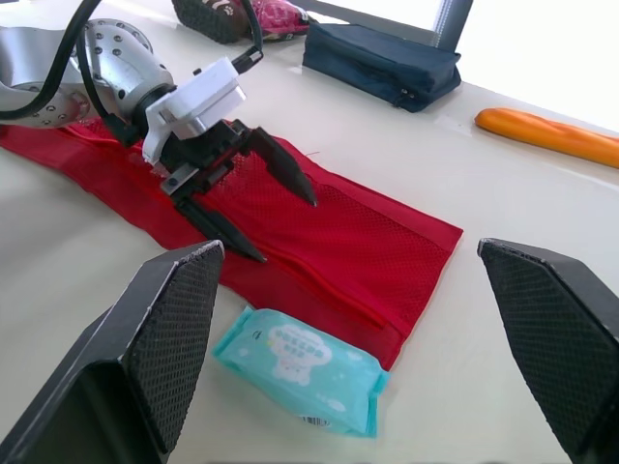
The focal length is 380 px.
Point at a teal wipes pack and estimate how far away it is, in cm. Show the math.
Pixel: (323, 379)
Edge pixels: (226, 334), (376, 406)
Apparent size = sqrt((376 - 226)**2 + (406 - 334)**2) = 166 px
True size ~ 10.0 cm
Depth = focal length * true size / apparent size = 380 * 10.0 / 166 = 22.9 cm
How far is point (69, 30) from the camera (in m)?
0.23
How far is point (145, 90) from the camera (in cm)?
26.1
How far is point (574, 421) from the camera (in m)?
0.07
